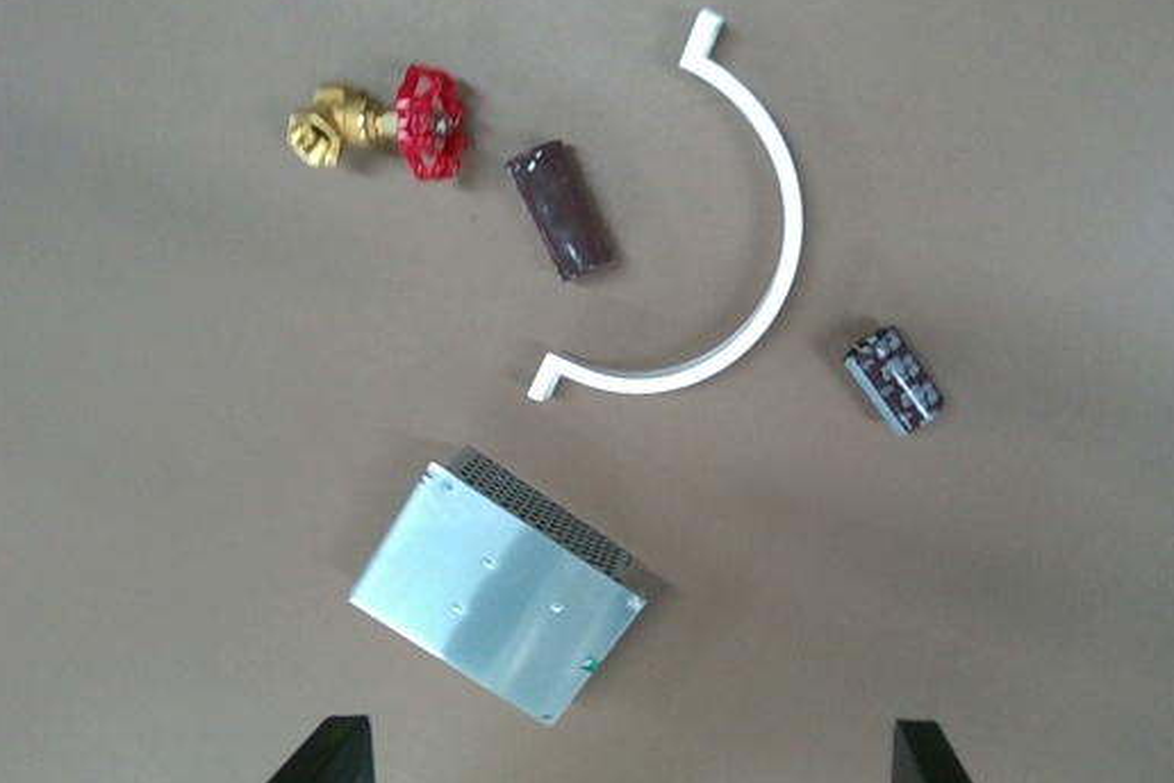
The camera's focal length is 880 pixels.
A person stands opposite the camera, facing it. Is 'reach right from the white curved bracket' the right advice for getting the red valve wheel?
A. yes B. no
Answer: A
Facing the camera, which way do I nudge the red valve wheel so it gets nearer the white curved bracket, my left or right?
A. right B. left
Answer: B
